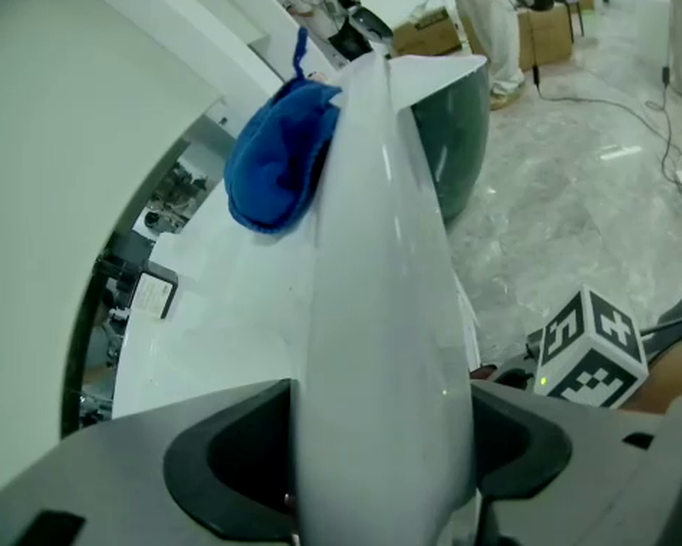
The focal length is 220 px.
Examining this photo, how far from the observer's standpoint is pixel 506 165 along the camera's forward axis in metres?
0.768

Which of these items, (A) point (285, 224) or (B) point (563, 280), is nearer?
(A) point (285, 224)

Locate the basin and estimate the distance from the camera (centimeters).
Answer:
(279, 157), 8.8 centimeters

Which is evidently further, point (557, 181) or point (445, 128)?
point (557, 181)

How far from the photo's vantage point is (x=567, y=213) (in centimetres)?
55.7

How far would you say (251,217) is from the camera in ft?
0.369

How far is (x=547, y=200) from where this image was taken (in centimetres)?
61.9

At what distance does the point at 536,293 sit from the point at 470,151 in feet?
1.723

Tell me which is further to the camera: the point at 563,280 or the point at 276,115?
the point at 563,280

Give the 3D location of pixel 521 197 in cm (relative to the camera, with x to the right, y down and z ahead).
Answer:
(73.6, -32.4, 68.8)

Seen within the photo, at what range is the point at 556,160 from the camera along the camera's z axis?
63.3 centimetres

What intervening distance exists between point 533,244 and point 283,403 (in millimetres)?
918

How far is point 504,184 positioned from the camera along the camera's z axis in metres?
0.747

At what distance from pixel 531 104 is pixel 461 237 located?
1.048 metres

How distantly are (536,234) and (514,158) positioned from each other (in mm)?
429

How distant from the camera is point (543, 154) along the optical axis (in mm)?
678

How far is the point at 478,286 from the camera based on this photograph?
69.4 centimetres

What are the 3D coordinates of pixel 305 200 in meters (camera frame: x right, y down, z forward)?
(-0.019, -0.037, 0.108)
